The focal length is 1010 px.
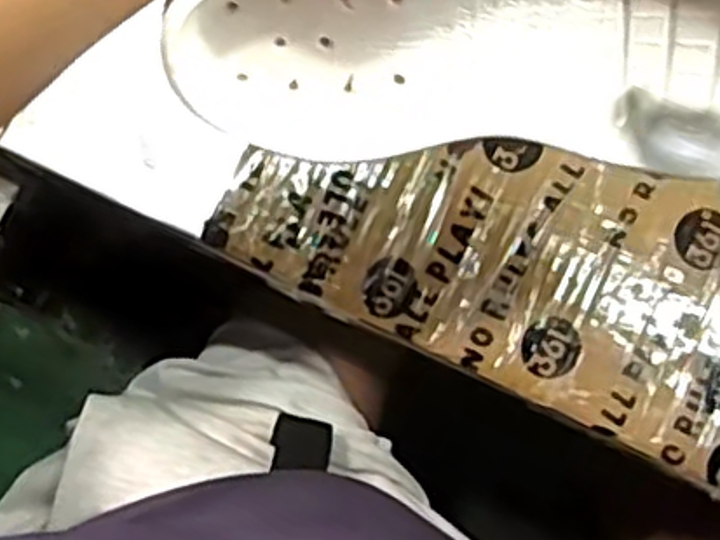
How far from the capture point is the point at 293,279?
1.800 feet

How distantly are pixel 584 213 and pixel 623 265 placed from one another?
35 mm

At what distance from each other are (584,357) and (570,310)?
26mm

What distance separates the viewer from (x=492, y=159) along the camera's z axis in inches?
21.80

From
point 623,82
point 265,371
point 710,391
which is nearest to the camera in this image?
point 623,82

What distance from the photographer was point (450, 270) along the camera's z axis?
0.542 meters

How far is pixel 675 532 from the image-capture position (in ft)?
2.609

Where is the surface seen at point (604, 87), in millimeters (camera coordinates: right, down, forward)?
(86, -64, 351)

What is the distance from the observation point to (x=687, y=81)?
34.5 cm

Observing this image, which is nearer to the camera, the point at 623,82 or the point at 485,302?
the point at 623,82

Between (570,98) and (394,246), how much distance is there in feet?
0.675

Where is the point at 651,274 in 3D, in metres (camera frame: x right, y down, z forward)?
(0.158, 0.002, 0.541)

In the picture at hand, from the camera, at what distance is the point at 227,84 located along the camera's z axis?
36.3 centimetres

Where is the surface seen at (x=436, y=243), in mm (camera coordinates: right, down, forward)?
(42, -15, 544)

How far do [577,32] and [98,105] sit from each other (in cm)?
30.7

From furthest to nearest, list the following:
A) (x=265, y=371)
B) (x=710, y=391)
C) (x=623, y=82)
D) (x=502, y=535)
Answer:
(x=502, y=535) > (x=265, y=371) > (x=710, y=391) > (x=623, y=82)

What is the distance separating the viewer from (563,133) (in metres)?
0.360

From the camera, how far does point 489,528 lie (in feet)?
3.972

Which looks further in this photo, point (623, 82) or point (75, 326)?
point (75, 326)

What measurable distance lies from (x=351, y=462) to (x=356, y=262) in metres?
0.143

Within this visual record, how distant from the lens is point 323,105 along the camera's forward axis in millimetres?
366

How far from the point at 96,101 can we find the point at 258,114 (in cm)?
21.6

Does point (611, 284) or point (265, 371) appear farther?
point (265, 371)
